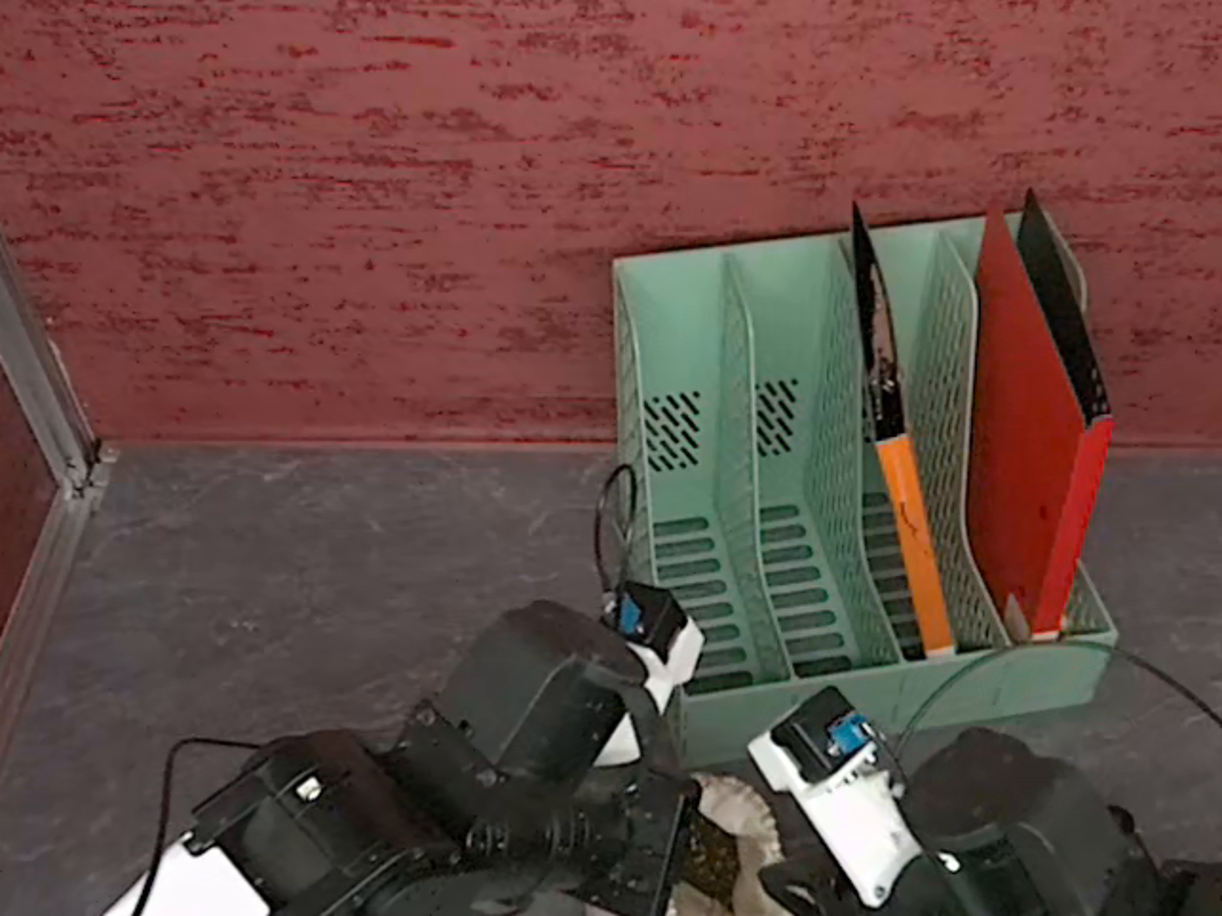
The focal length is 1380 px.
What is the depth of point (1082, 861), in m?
0.51
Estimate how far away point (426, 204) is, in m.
1.07
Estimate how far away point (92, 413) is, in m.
1.25
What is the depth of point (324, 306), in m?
1.15
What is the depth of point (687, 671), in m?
0.66
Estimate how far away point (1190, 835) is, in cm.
101.2
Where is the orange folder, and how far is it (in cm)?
(873, 295), 90.7 cm
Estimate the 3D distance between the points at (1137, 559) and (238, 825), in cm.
87.9
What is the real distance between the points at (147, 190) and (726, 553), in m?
0.54
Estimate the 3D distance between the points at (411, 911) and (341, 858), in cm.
3.4
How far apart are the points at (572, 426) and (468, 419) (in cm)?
9.5
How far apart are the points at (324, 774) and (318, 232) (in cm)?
71.2
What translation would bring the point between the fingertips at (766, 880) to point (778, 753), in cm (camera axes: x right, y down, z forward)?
-0.1, -7.7, -9.3
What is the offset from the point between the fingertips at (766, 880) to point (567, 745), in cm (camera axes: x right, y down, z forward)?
-8.9, -9.1, -18.1
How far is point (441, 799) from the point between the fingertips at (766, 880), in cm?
24.3
